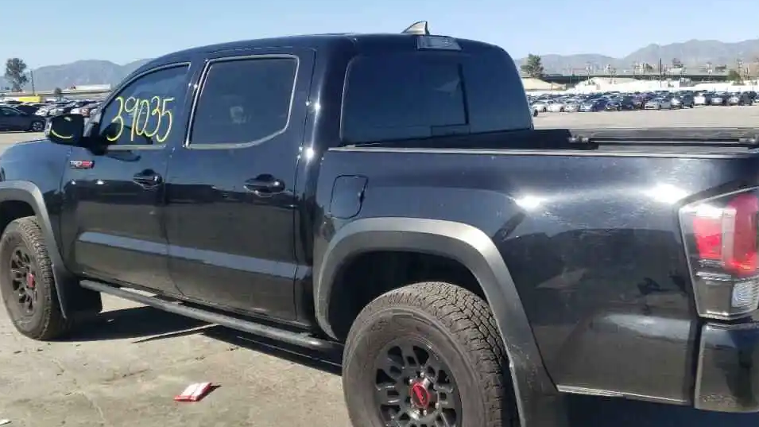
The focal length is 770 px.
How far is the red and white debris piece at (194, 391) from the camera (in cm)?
436.3
